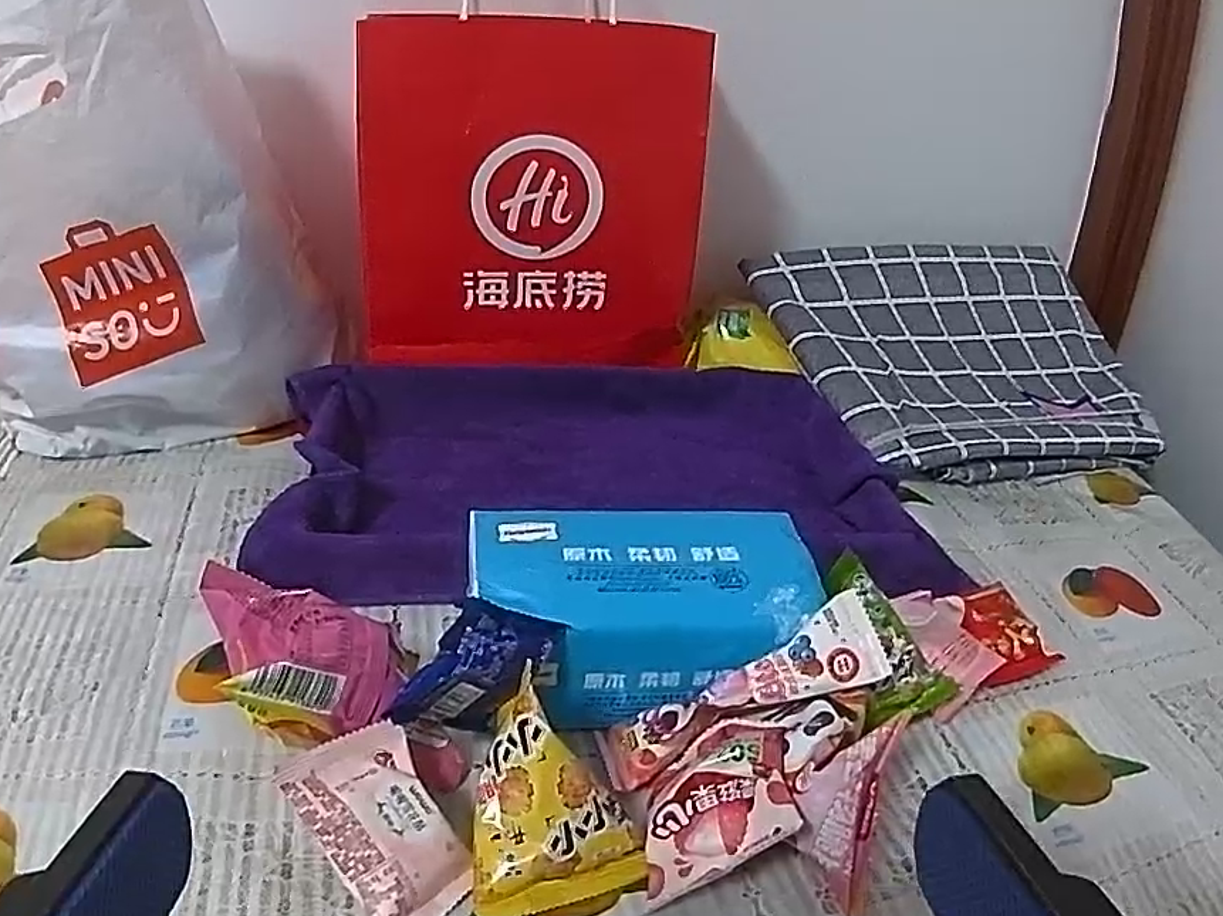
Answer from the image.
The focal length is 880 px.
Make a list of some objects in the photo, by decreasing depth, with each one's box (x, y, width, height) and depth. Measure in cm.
gray checkered cloth: [741, 244, 422, 237], 63.6 cm
yellow snack bag: [685, 302, 115, 72], 63.4 cm
purple towel: [239, 365, 734, 240], 54.5 cm
red snack packet: [893, 585, 171, 102], 41.7 cm
green snack bag: [825, 551, 132, 183], 37.4 cm
blue tissue pack: [469, 510, 356, 219], 35.3 cm
pink snack bag: [602, 591, 290, 200], 33.6 cm
pink snack bag: [200, 561, 203, 173], 31.7 cm
dark blue snack bag: [386, 599, 172, 130], 31.6 cm
yellow snack bag: [217, 662, 125, 85], 30.8 cm
pink snack bag: [646, 720, 155, 189], 30.1 cm

